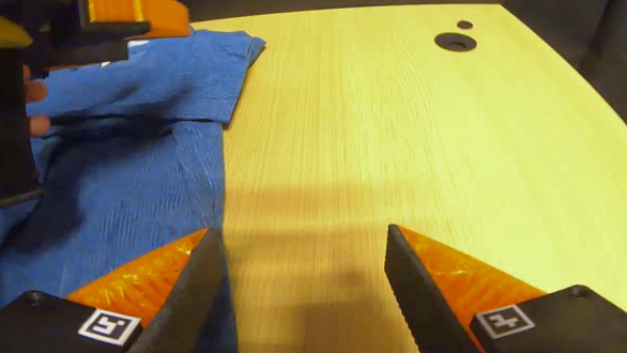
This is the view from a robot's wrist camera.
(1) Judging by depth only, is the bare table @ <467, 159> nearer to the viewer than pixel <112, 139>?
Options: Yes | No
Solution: Yes
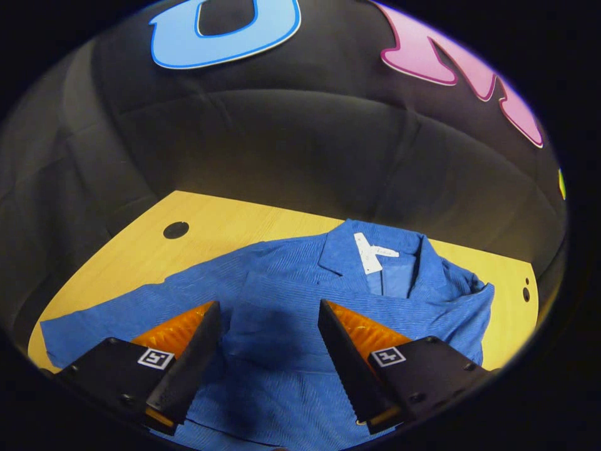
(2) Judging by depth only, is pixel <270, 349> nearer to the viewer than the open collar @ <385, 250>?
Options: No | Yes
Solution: Yes
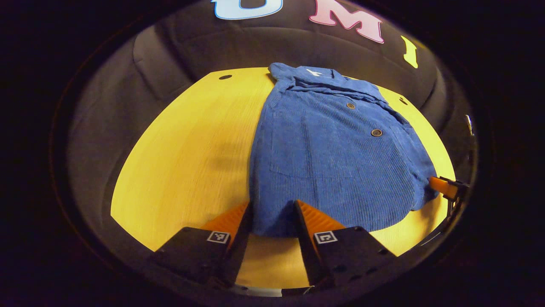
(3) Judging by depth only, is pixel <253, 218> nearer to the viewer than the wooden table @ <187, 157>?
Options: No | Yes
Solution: Yes
